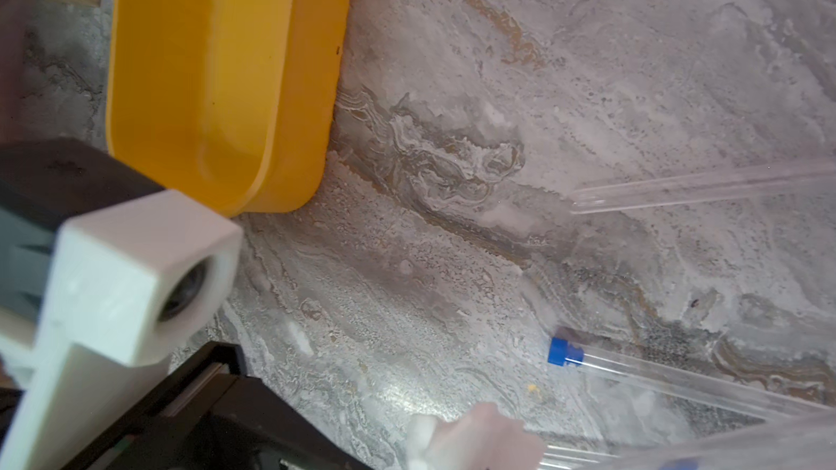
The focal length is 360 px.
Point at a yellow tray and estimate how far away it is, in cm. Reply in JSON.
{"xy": [225, 45], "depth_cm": 31.0}
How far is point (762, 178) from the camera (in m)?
0.190
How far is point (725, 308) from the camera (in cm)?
20.2
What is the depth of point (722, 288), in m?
0.202
